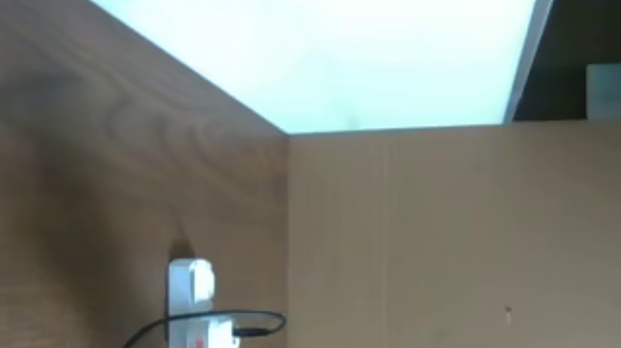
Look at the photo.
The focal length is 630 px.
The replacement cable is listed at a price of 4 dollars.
Q1. Less than 380 millimeters from the camera: is that where the spot at pixel x=100, y=154 is?
A1. No

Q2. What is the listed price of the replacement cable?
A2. 4 dollars.

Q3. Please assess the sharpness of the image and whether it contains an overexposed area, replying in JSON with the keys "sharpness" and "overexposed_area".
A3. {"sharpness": "soft", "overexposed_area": true}

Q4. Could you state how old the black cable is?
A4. The age of the black cable cannot be determined from this photograph.

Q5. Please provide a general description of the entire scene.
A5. The view shows a brown wood-grained surface on the left meeting a plain tan surface on the right, with a very bright, pale panel above them. A white device with a black cable is near the bottom left, and a dark area is visible in the upper right corner.

